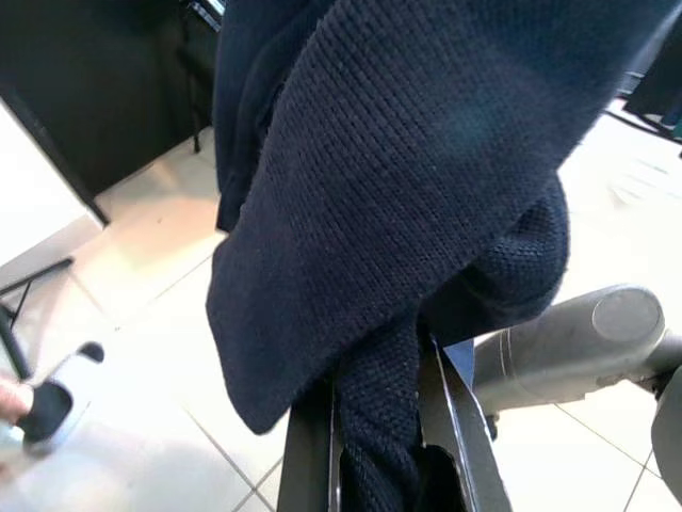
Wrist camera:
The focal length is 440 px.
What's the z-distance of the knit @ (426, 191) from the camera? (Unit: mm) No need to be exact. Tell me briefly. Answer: Depth: 60 millimetres.
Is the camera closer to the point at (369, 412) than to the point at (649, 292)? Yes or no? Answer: yes
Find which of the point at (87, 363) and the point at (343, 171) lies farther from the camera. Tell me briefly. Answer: It would be the point at (87, 363).
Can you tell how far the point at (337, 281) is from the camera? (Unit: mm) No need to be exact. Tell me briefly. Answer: Roughly 64 millimetres.
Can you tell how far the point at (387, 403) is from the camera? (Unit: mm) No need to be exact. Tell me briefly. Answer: Roughly 66 millimetres from the viewpoint.
